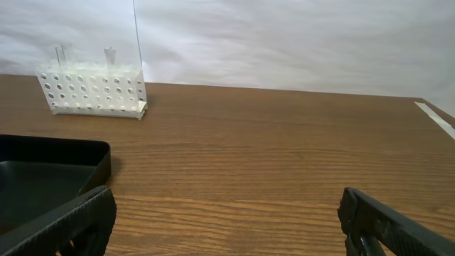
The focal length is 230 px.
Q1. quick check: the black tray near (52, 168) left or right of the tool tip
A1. Left.

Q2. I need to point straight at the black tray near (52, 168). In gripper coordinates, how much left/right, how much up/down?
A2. 25.6 cm left, 13.4 cm down.

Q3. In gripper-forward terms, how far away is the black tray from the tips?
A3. Approx. 19.2 cm.

